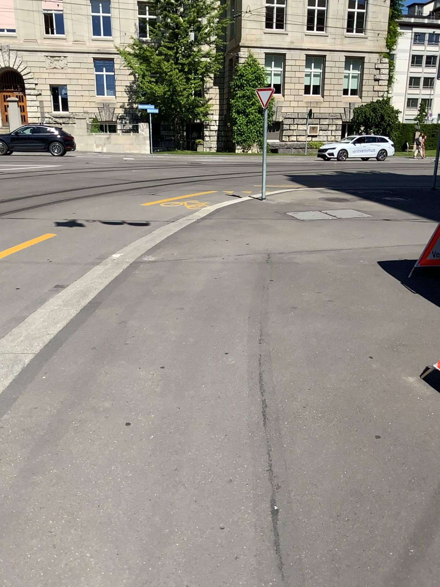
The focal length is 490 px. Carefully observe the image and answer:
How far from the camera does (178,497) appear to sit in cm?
198

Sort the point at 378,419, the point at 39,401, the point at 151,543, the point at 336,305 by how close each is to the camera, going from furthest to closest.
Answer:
1. the point at 336,305
2. the point at 39,401
3. the point at 378,419
4. the point at 151,543

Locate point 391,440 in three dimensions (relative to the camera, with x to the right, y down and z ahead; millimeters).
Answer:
(822, 713, 2344)

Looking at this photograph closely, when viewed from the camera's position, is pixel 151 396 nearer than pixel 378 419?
No

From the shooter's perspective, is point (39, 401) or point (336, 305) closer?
point (39, 401)

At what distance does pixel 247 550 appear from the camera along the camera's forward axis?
5.67 ft

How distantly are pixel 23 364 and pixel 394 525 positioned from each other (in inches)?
93.2

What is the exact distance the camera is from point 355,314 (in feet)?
12.8

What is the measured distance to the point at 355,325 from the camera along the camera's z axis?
3.68 metres

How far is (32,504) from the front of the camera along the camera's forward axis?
198 cm

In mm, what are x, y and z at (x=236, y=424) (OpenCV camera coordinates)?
(77, 673, 2480)

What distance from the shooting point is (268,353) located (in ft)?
10.7

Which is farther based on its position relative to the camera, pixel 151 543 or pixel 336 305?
pixel 336 305

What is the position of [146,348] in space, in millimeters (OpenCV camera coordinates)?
(-505, 386, 3314)

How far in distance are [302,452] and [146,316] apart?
1.93 m

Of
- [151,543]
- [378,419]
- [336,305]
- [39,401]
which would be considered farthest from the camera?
[336,305]

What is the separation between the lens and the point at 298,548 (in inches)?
68.7

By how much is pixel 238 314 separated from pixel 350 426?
1602mm

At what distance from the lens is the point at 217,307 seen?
4.03 meters

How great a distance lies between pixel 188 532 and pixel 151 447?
0.56 metres

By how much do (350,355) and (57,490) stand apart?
1.99 m

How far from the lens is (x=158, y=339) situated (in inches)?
136

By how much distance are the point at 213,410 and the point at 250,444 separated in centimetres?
34
